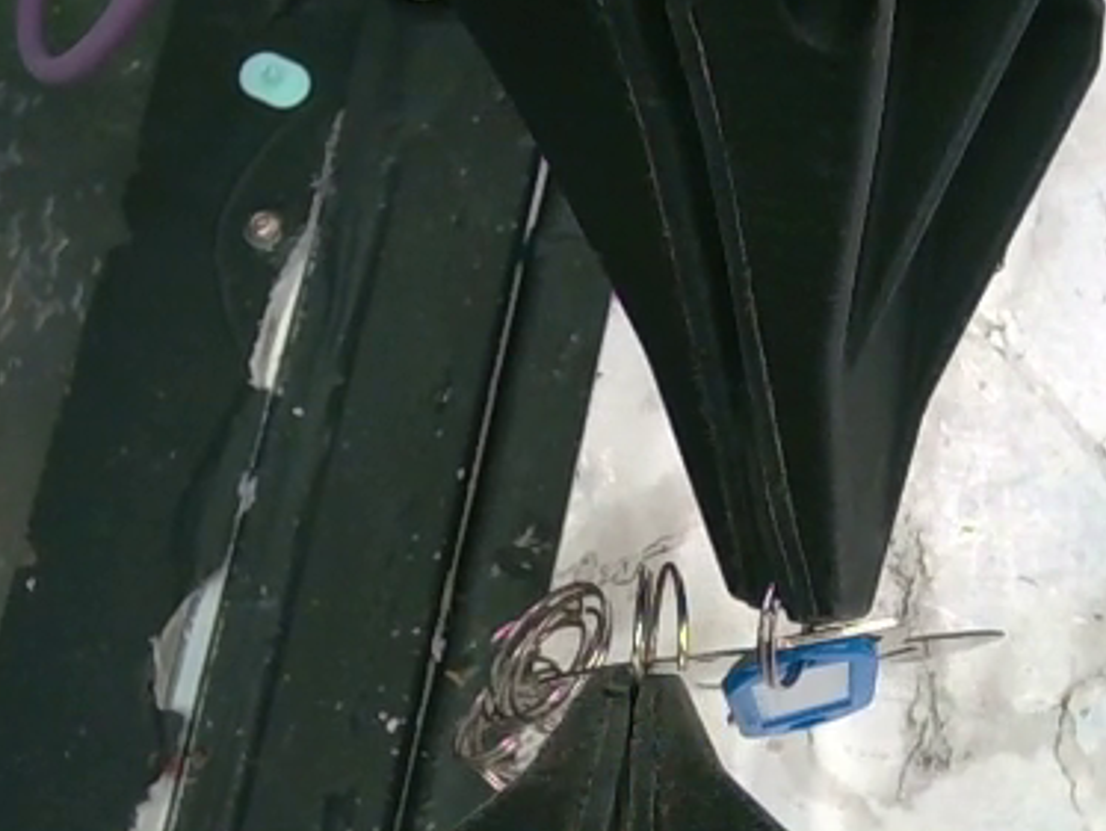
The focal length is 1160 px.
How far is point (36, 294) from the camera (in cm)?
35.1
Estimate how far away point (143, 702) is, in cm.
32.8
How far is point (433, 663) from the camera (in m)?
0.333
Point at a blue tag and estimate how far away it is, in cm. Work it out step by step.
Location: (829, 678)
Edge pixels: (729, 704), (875, 668)
Size in pixels = √((875 - 729)² + (704 - 668)²) = 150 px
Real size ≈ 2.1 cm
Depth = focal length · real size / size in pixels = 1160 · 2.1 / 150 = 16.2 cm
